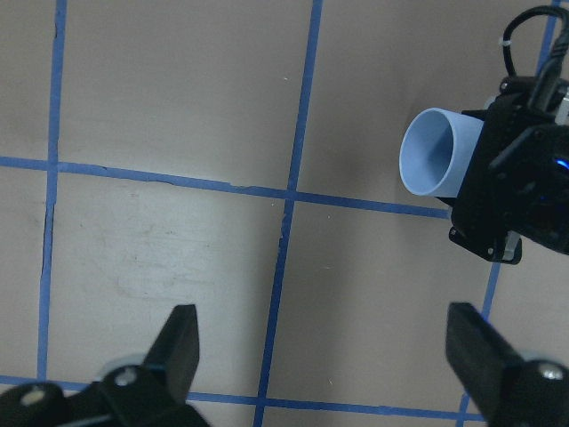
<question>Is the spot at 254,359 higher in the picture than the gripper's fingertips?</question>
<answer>no</answer>
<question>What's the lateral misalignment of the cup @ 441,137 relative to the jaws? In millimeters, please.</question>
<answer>right: 116</answer>
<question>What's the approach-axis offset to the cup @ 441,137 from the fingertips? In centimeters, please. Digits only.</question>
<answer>22.9</answer>
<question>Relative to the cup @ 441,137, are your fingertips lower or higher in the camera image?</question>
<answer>lower</answer>
